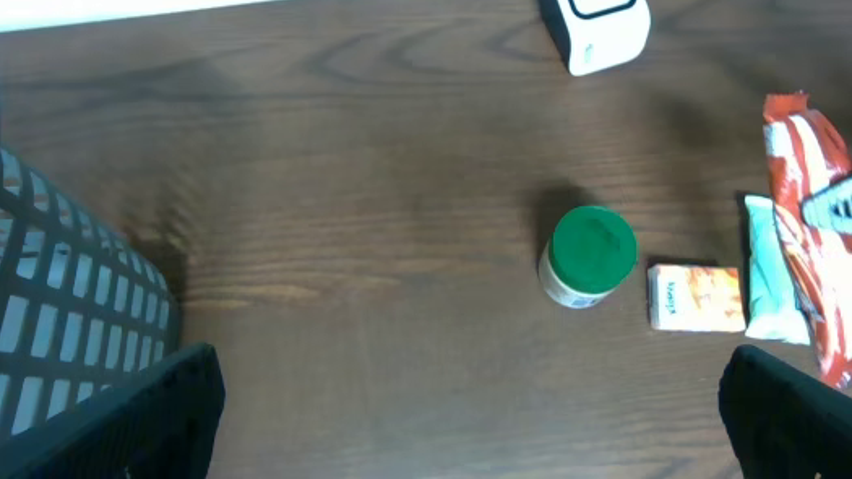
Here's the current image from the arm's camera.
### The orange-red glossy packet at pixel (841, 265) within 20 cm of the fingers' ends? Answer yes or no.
no

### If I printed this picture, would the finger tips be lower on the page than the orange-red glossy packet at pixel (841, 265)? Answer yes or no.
yes

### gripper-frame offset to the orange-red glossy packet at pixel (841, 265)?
right 21.6 cm / down 10.1 cm / forward 18.1 cm

